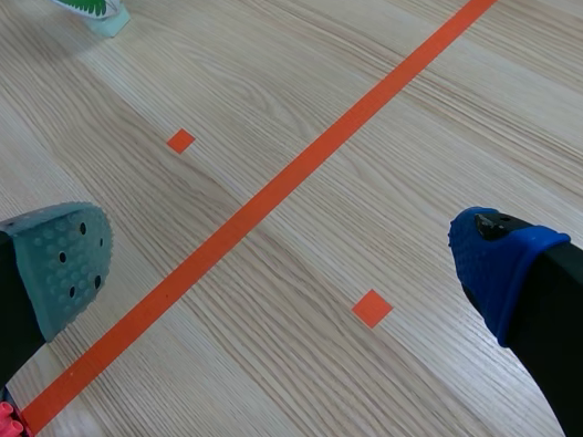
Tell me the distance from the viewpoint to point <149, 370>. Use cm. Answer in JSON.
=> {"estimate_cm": 29.8}
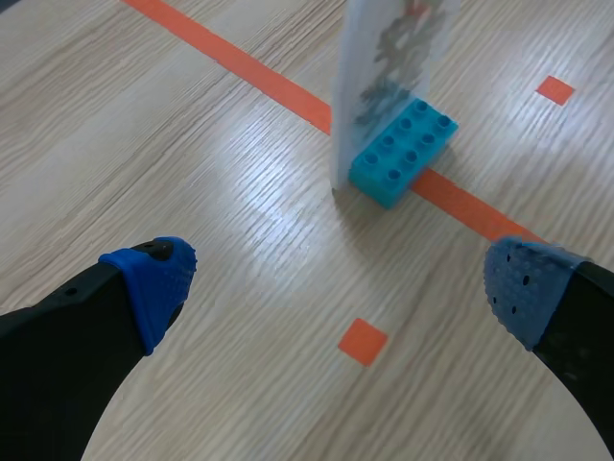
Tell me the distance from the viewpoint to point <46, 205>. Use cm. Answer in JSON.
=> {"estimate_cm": 24.0}
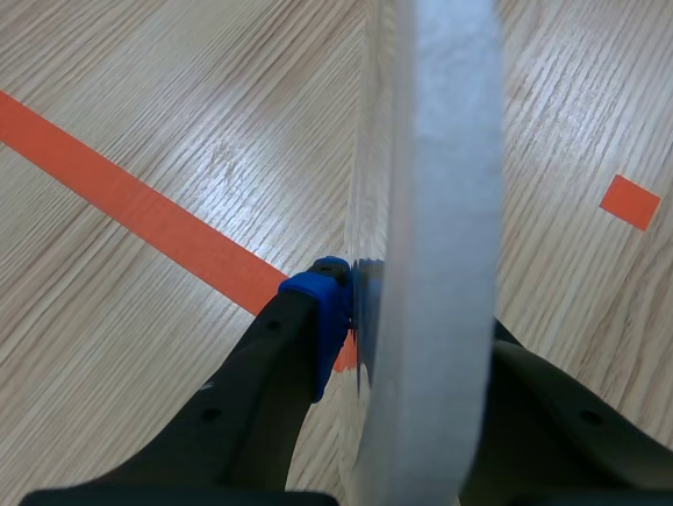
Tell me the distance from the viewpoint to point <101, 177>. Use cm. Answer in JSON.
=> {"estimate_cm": 19.5}
